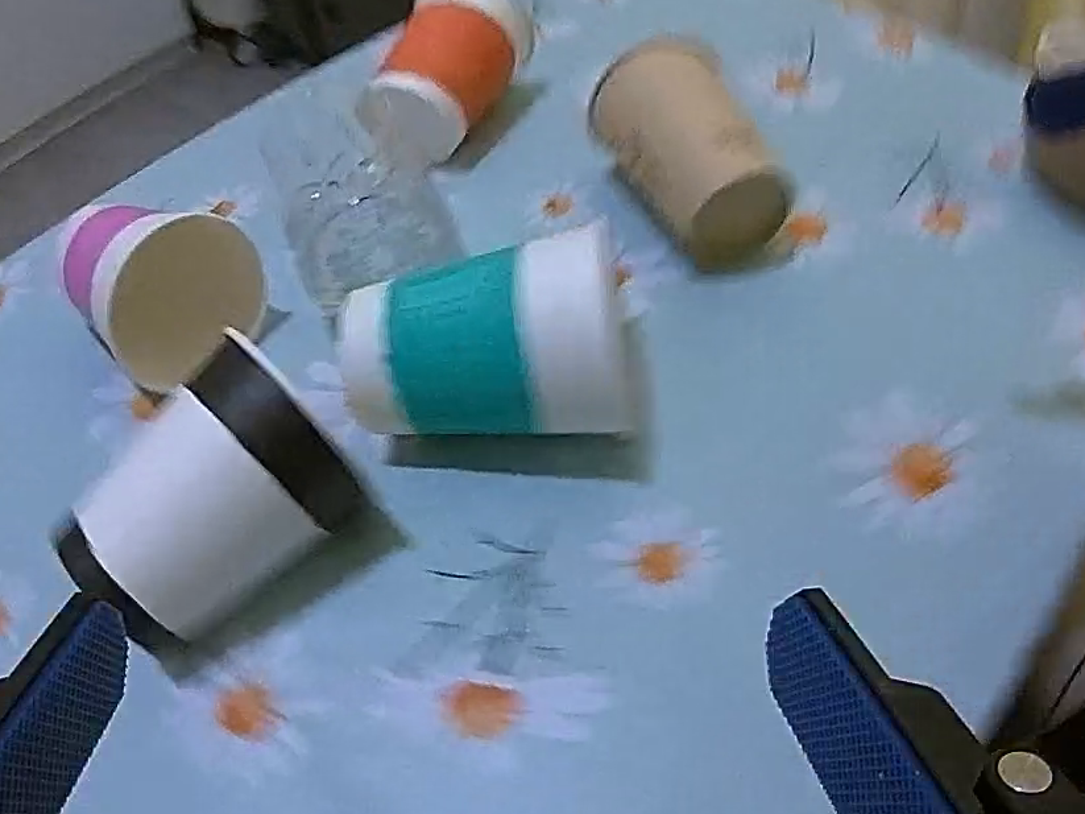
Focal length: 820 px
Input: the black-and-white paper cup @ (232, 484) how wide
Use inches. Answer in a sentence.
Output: To fit around the black-and-white paper cup @ (232, 484), the fingers should spread 2.5 inches.
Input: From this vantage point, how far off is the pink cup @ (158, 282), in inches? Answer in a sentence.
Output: Seen from the camera, the pink cup @ (158, 282) lies at a depth of 12.0 inches.
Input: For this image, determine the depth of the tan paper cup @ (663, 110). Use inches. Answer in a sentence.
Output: Relative to the camera, the tan paper cup @ (663, 110) sits at a depth of 12.7 inches.
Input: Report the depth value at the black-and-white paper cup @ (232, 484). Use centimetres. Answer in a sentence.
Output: Seen from the camera, the black-and-white paper cup @ (232, 484) lies at a depth of 23.3 centimetres.
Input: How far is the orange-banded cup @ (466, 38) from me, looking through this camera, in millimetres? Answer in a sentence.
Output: The z-distance from the camera to the orange-banded cup @ (466, 38) is 392 millimetres.
